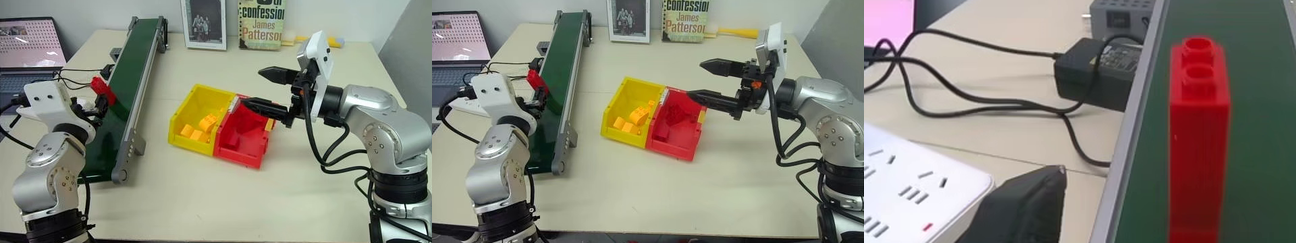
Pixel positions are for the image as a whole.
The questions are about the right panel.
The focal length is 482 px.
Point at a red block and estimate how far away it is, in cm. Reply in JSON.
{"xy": [1198, 153], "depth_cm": 13.2}
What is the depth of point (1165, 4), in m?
0.345
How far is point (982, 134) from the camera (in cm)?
34.6
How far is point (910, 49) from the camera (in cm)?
45.0
